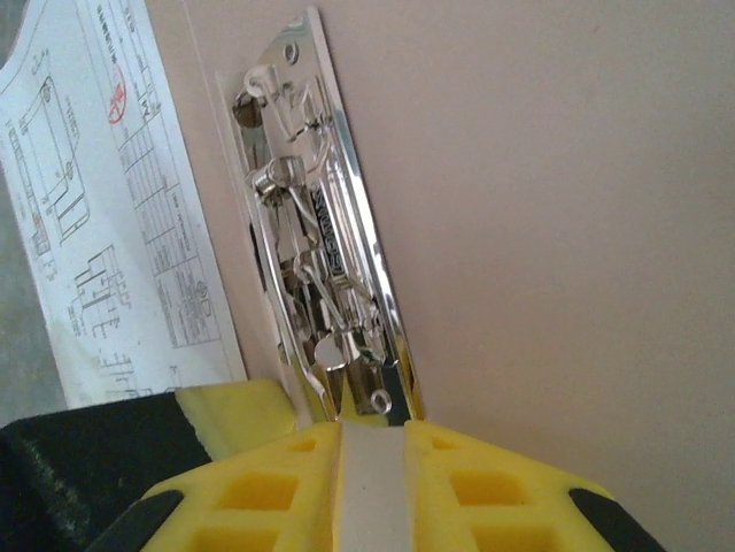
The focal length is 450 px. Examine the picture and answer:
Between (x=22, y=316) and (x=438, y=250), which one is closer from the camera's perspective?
(x=438, y=250)

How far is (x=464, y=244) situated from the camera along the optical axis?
0.093m

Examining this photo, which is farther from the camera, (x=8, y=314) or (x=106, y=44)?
(x=8, y=314)

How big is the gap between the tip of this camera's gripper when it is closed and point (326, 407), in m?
0.036

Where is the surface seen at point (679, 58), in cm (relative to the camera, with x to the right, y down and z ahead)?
(4.5, -3.1, 6.5)

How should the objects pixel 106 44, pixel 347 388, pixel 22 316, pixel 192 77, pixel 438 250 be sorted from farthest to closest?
pixel 22 316 → pixel 106 44 → pixel 192 77 → pixel 347 388 → pixel 438 250

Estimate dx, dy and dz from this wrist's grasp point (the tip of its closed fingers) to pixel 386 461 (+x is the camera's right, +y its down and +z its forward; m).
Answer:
(0.003, 0.014, 0.024)

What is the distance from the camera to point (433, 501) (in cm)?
6.1

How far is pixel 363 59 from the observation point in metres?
0.101

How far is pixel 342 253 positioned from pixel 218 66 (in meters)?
0.074

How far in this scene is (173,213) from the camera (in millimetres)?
166

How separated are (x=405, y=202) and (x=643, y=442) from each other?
0.064 m

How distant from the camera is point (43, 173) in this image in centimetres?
24.9

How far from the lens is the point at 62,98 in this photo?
213 mm

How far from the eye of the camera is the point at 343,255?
112mm

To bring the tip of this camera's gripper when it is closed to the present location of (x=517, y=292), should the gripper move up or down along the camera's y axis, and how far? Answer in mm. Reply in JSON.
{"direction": "up", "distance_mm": 31}

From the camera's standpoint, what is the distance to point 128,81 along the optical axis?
17.1 cm

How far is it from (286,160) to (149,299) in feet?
0.360

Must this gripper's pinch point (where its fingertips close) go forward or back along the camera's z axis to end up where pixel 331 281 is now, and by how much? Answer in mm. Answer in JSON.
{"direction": "forward", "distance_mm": 23}

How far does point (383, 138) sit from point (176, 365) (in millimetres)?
137

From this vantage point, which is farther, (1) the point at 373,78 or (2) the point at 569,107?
(1) the point at 373,78

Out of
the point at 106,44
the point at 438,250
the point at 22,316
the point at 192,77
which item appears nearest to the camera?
the point at 438,250

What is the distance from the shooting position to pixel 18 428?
9.1cm

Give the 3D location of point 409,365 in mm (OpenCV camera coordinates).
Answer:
(9, 22, 107)

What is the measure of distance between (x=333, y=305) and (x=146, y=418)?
52 mm

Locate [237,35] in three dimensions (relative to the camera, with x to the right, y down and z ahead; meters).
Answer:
(-0.039, -0.068, 0.127)

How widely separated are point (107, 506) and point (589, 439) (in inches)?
3.83
